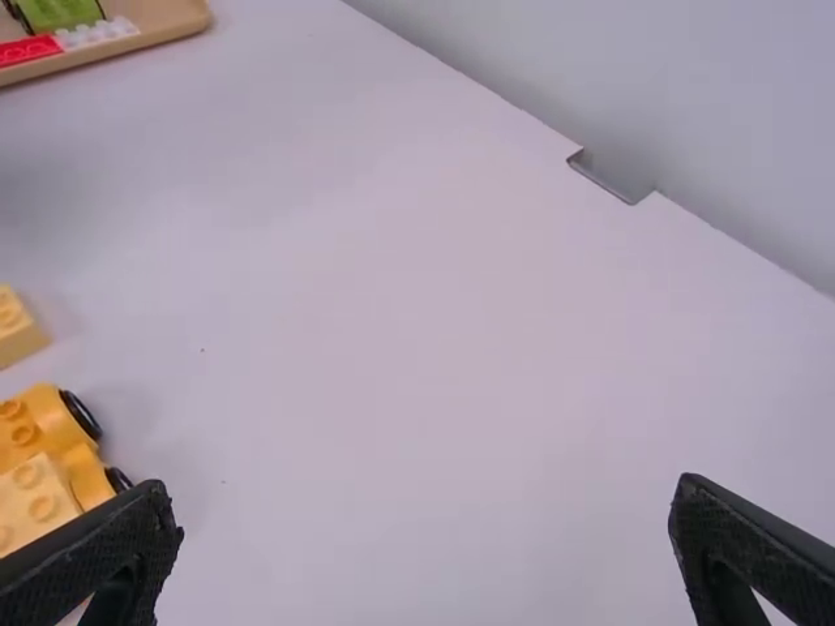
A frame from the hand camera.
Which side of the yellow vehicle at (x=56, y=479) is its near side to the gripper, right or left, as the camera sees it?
Right
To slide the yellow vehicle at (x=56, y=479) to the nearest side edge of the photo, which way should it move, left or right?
Left
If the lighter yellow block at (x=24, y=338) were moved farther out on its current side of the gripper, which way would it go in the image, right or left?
Left
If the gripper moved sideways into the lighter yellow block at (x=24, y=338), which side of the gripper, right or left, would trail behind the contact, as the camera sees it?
Right
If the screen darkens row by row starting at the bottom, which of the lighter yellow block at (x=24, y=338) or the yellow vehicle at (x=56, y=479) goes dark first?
The yellow vehicle
